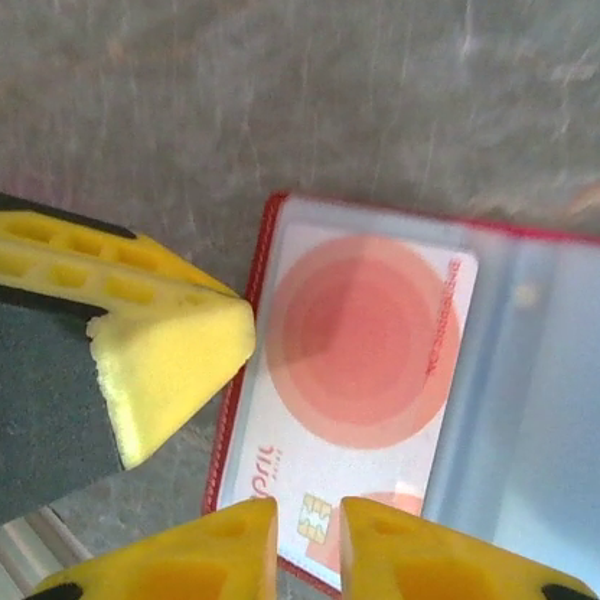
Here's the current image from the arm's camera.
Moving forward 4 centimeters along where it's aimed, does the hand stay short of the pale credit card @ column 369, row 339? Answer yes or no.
yes
